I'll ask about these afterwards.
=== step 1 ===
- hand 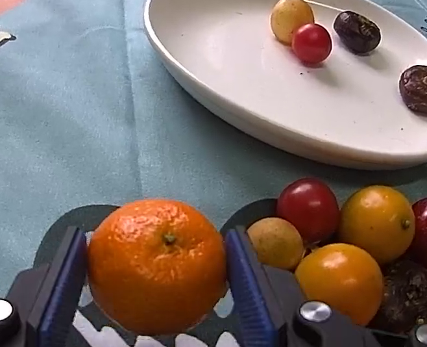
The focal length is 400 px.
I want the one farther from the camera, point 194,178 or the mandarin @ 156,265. point 194,178
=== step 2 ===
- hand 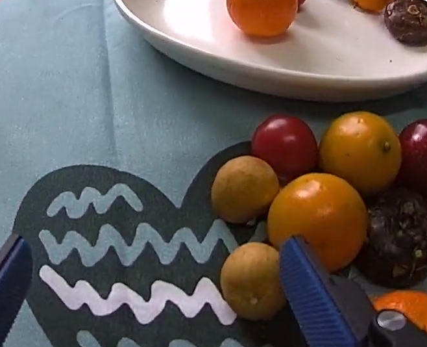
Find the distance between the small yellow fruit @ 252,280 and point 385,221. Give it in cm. 6.1
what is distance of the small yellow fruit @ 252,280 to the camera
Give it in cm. 13.4
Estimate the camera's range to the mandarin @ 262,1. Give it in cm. 23.0
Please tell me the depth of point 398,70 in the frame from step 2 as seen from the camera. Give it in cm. 23.2
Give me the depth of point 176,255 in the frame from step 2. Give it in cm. 15.5
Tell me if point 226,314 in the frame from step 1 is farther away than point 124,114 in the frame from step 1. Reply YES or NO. NO
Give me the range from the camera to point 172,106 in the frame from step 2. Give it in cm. 21.1
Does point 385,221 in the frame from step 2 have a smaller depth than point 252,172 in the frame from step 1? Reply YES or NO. YES
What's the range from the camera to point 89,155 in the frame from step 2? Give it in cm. 18.7
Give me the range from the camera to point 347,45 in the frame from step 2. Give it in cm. 25.3
